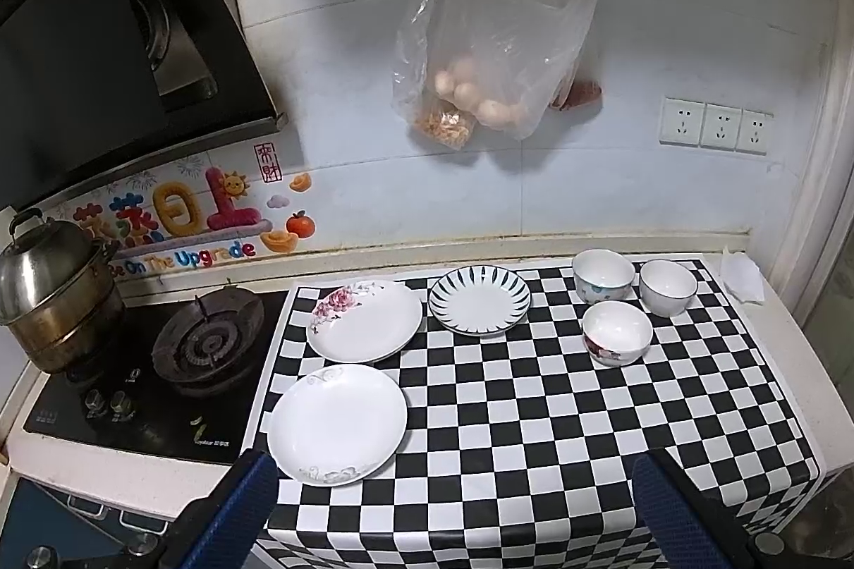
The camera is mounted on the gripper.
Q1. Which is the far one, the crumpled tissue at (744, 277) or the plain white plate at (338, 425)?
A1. crumpled tissue

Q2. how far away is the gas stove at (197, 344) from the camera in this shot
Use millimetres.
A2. 717

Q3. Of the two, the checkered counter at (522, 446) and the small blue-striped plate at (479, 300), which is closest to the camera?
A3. checkered counter

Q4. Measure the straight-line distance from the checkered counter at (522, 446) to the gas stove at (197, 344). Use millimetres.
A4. 610

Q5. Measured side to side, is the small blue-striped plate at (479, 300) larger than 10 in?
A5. No.

